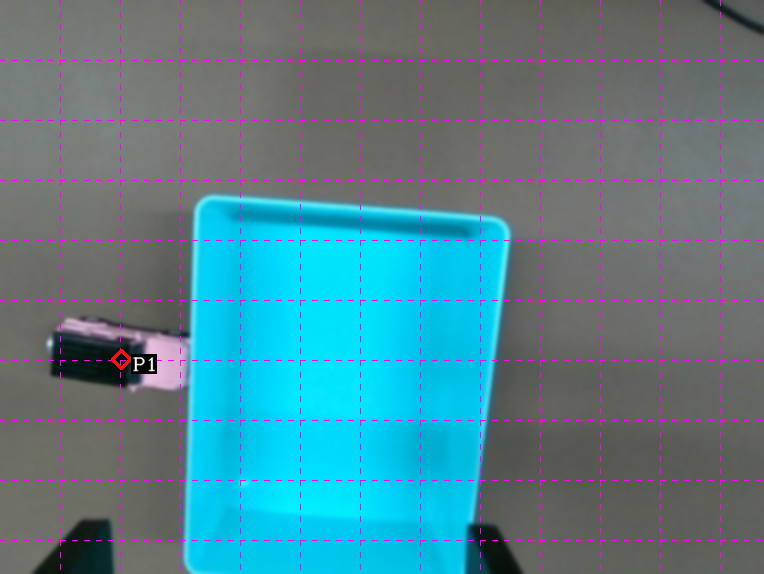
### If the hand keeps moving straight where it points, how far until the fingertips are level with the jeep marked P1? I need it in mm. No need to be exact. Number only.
342

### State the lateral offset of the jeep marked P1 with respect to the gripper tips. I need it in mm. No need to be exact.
164 to the left

